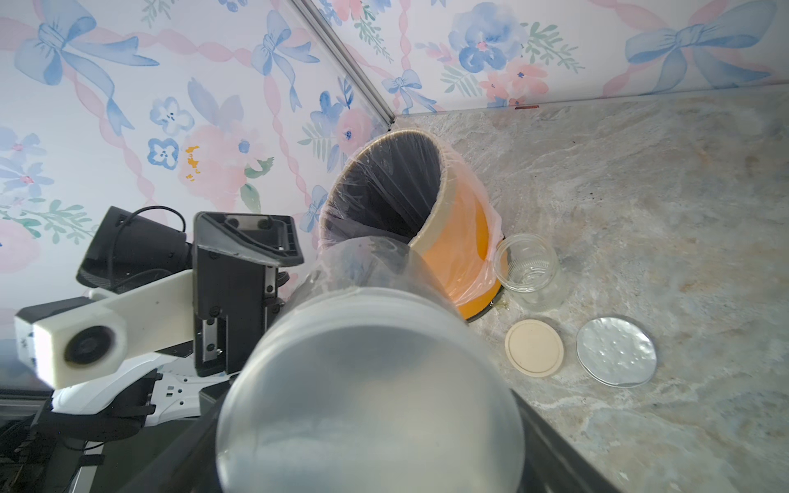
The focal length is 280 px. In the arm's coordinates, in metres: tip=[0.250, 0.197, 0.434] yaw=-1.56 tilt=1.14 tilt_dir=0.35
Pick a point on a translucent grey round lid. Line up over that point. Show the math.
Translucent grey round lid: at (617, 355)
Spot straight below the gripper: (555, 427)
Gap right in the picture ≈ 0.097 m
Gap up in the picture ≈ 0.076 m
Picture right, in the arm's axes = (cos(yaw), sin(yaw)) = (cos(-1.56), sin(-1.56)) = (0.011, -1.000)
Picture up, in the arm's axes = (-sin(yaw), cos(yaw)) = (1.000, 0.011)
Move = gap right × picture right + gap up × picture up = 0.097 × (0.011, -1.000) + 0.076 × (1.000, 0.011) = (0.077, -0.096) m
Target = tip + move = (0.250, 0.197) + (0.077, -0.096) = (0.327, 0.101) m
Distance to move = √(0.077² + (-0.096)²) = 0.123 m
Already lined up (within 0.02 m)? 0.123 ≥ 0.02, so no
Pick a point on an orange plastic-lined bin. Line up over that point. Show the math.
Orange plastic-lined bin: at (409, 194)
Spot straight below the gripper: (555, 427)
Gap right in the picture ≈ -0.114 m
Gap up in the picture ≈ 0.337 m
Picture right, in the arm's axes = (cos(yaw), sin(yaw)) = (cos(-1.56), sin(-1.56)) = (0.011, -1.000)
Picture up, in the arm's axes = (-sin(yaw), cos(yaw)) = (1.000, 0.011)
Move = gap right × picture right + gap up × picture up = -0.114 × (0.011, -1.000) + 0.337 × (1.000, 0.011) = (0.336, 0.118) m
Target = tip + move = (0.250, 0.197) + (0.336, 0.118) = (0.586, 0.315) m
Distance to move = √(0.336² + 0.118²) = 0.356 m
Already lined up (within 0.02 m)? 0.356 ≥ 0.02, so no
